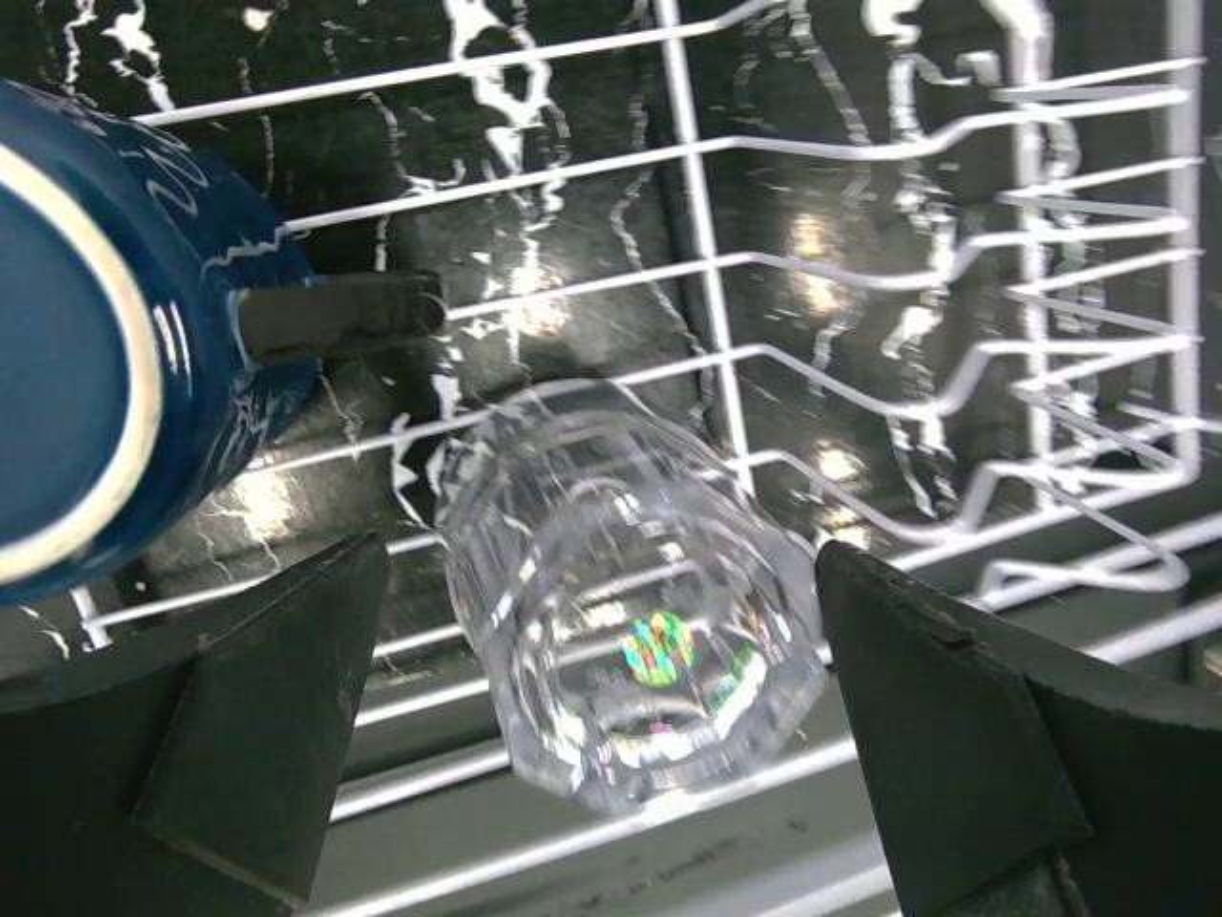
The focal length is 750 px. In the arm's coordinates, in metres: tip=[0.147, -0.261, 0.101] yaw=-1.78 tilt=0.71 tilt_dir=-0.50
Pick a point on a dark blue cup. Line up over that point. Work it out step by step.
Dark blue cup: at (167, 316)
Going straight down, the gripper lands at: (604, 562)
Error right in the image ≈ -0.070 m
Error up in the image ≈ 0.047 m
Image right, in the arm's axes = (cos(yaw), sin(yaw)) = (cos(-1.78), sin(-1.78)) = (-0.208, -0.978)
Image up, in the arm's axes = (-sin(yaw), cos(yaw)) = (0.978, -0.208)
Move = error right * image right + error up * image up = -0.070 * (-0.208, -0.978) + 0.047 * (0.978, -0.208) = (0.061, 0.059) m
Target = tip + move = (0.147, -0.261) + (0.061, 0.059) = (0.208, -0.202) m
Length of the move = sqrt(0.061^2 + 0.059^2) = 0.085 m
Lined up to begin with (within 0.02 m)? 0.085 >= 0.02, so no
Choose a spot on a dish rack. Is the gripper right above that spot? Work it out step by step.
Dish rack: at (1041, 106)
Going straight down, the gripper lands at: (604, 562)
Error right in the image ≈ 0.171 m
Error up in the image ≈ 0.123 m
Image right, in the arm's axes = (cos(yaw), sin(yaw)) = (cos(-1.78), sin(-1.78)) = (-0.208, -0.978)
Image up, in the arm's axes = (-sin(yaw), cos(yaw)) = (0.978, -0.208)
Move = error right * image right + error up * image up = 0.171 * (-0.208, -0.978) + 0.123 * (0.978, -0.208) = (0.085, -0.193) m
Target = tip + move = (0.147, -0.261) + (0.085, -0.193) = (0.232, -0.454) m
Length of the move = sqrt(0.085^2 + (-0.193)^2) = 0.211 m
Lined up (within 0.02 m)? 0.211 >= 0.02, so no
